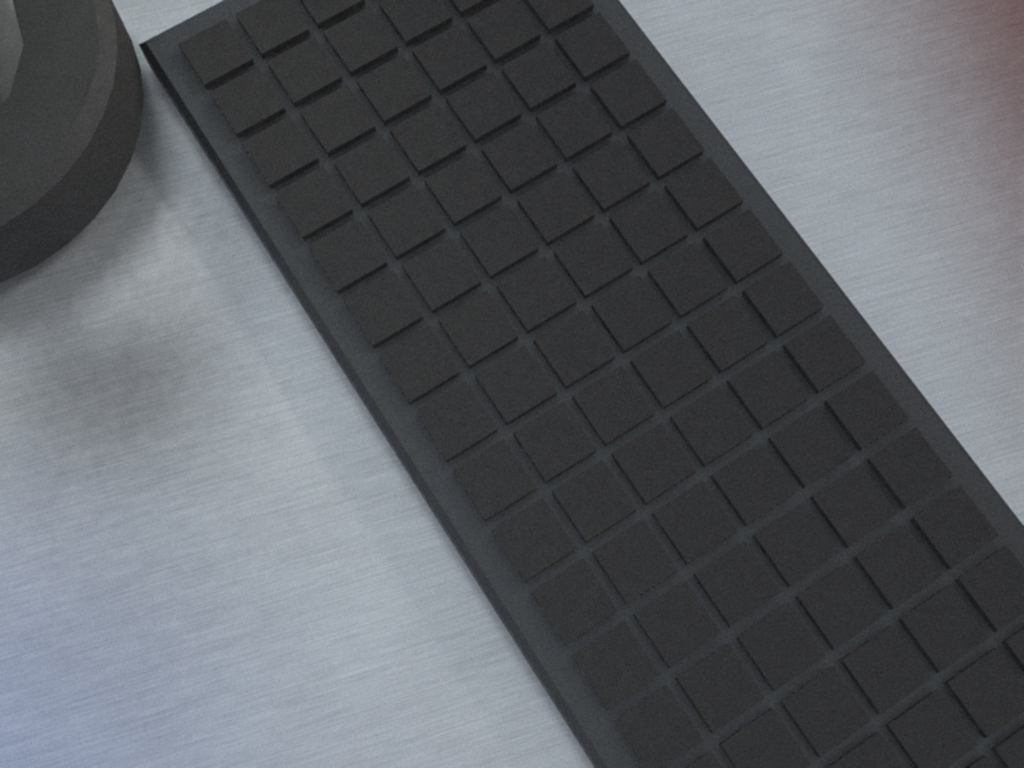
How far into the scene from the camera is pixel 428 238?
0.35 metres

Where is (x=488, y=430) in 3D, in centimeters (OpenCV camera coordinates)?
(-0.6, 1.2, 32.9)

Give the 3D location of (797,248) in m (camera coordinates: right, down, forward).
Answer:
(0.081, -0.038, 0.349)

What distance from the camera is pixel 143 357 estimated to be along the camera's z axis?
35.1 centimetres

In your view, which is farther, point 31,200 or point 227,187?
point 227,187

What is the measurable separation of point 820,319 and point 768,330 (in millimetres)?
15

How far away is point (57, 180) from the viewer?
0.33 m

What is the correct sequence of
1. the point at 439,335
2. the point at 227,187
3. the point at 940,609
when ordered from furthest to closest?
the point at 227,187
the point at 439,335
the point at 940,609

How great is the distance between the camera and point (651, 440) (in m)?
0.33

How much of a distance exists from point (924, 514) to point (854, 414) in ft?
0.10

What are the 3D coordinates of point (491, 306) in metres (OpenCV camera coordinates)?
(-0.006, -0.021, 0.340)

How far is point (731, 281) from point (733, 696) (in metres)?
0.11

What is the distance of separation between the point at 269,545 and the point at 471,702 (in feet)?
0.23

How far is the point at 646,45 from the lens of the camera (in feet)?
1.21

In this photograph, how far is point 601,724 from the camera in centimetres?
31.0

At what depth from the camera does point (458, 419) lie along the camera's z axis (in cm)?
33.0

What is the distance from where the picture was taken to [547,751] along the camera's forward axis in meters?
0.32

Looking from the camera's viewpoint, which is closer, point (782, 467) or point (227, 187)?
point (782, 467)

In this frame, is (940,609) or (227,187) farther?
(227,187)

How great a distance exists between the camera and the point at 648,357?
0.34m

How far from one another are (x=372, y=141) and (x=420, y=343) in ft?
0.21

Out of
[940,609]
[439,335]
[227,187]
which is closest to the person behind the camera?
[940,609]

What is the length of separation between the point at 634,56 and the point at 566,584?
0.16m
